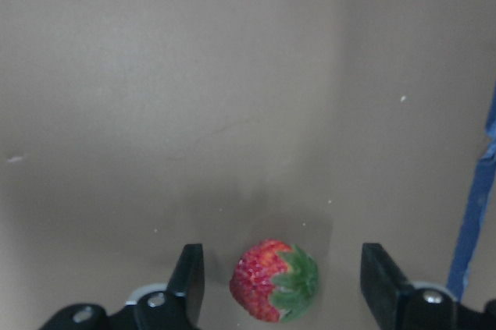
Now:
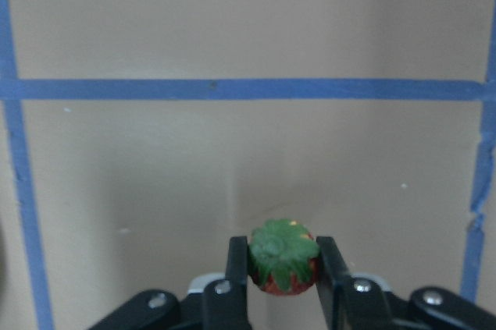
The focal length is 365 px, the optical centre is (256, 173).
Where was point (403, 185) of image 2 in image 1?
[402, 97]
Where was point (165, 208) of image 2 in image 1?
[74, 128]
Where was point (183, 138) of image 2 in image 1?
[91, 21]
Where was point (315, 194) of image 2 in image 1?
[283, 109]
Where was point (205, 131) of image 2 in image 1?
[122, 11]
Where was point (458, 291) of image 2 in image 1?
[458, 235]
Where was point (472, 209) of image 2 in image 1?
[487, 130]
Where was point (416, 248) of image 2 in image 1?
[412, 181]
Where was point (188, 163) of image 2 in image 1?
[101, 61]
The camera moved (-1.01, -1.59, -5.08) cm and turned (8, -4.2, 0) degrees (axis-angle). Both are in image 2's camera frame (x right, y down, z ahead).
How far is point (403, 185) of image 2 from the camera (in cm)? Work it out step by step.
Match in image 1: (402, 97)
Lens distortion: small
Corrected for the turn = (402, 97) rotated by (-8, 4.2, 0) degrees = (431, 147)
Parallax in y = 147 − 185 = -38 px
Pixels from centre = 147 − 173 = -26 px
Depth = (focal length × move down − pixels from centre × move ahead) / parallax = (365 × (-1.59) − (-26) × (-5.08)) / (-38) = (-580.35 − 132.08) / (-38) = -712.43 / (-38) = 18.7 cm
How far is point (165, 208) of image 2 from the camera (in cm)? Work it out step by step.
Match in image 1: (74, 128)
Lens distortion: small
Corrected for the turn = (74, 128) rotated by (-8, 4.2, 0) degrees = (107, 180)
Parallax in x = 107 − 165 = -58 px
Pixels from centre = 107 − 256 = -149 px
Depth = (focal length × move right − pixels from centre × move ahead) / parallax = (365 × (-1.01) − (-149) × (-5.08)) / (-58) = (-368.65 − 756.92) / (-58) = -1125.57 / (-58) = 19.4 cm
